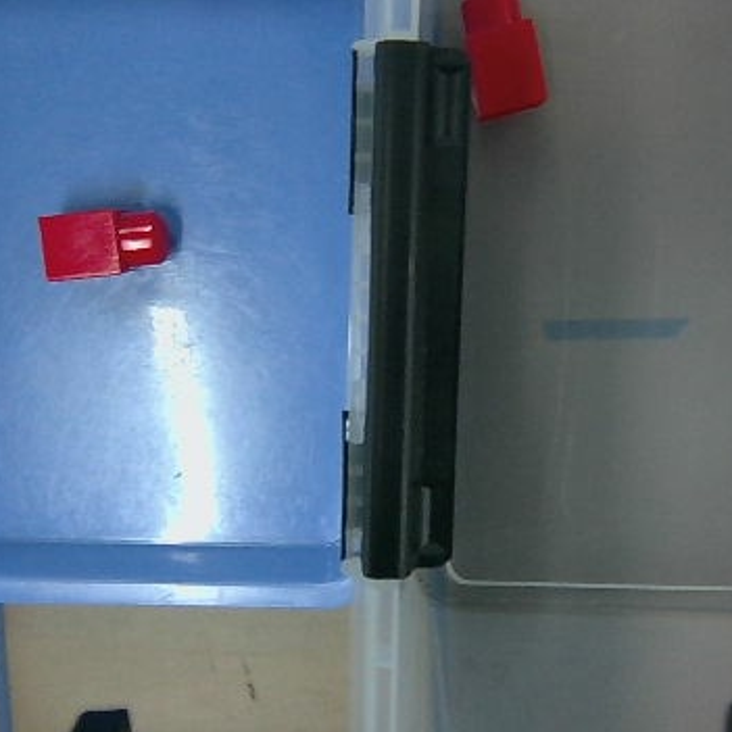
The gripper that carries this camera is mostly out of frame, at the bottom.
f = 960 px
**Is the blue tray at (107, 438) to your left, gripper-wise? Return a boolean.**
True

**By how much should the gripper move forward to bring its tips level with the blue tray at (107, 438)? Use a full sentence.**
The forward offset of the blue tray at (107, 438) from the gripper's fingertips along the tool axis is 34.6 cm.

